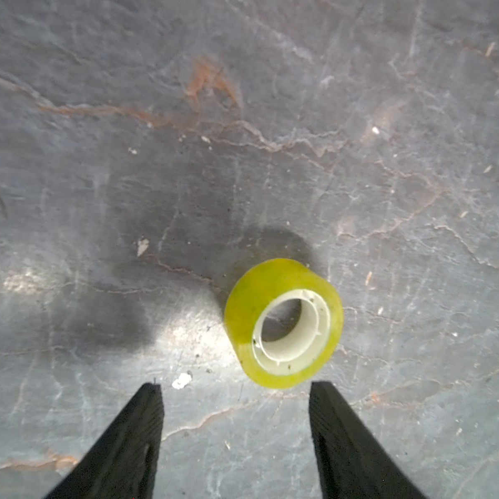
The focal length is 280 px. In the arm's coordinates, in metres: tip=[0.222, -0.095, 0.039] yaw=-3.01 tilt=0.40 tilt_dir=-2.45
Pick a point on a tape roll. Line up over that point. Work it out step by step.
Tape roll: pixel (281, 362)
Going straight down, the gripper lands at: (207, 346)
Error right in the picture: about 0.028 m
Error up in the picture: about -0.005 m
Picture right, in the arm's axes = (cos(yaw), sin(yaw)) = (cos(-3.01), sin(-3.01)) = (-0.991, -0.131)
Picture up, in the arm's axes = (-sin(yaw), cos(yaw)) = (0.131, -0.991)
Move = error right * picture right + error up * picture up = 0.028 * (-0.991, -0.131) + (-0.005) * (0.131, -0.991) = (-0.028, 0.001) m
Goal = tip + move = (0.222, -0.095) + (-0.028, 0.001) = (0.194, -0.094) m
Length of the move = sqrt((-0.028)^2 + 0.001^2) = 0.028 m
Lined up before moving (within 0.02 m)? 0.028 >= 0.02, so no
